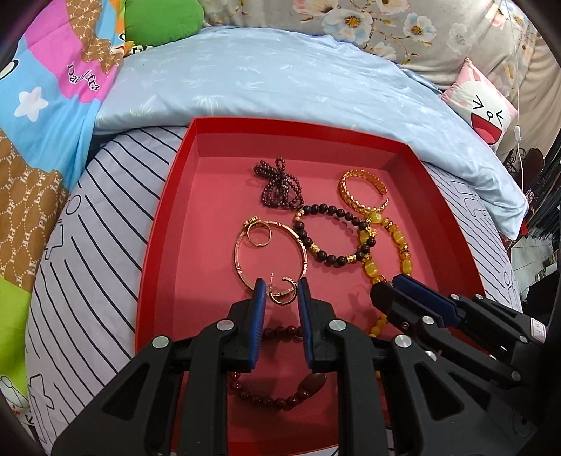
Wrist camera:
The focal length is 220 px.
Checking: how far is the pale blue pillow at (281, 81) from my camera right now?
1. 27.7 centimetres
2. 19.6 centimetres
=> 1
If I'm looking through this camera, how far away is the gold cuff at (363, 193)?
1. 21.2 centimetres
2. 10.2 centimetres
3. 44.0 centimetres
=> 1
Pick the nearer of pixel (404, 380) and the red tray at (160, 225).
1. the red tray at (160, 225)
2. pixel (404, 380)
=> 2
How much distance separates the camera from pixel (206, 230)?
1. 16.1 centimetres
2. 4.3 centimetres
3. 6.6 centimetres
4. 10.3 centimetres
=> 1
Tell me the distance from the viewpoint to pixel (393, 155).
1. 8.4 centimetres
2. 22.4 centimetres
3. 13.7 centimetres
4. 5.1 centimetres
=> 2
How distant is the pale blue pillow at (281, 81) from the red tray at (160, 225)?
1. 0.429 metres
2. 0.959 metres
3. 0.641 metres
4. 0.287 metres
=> 4
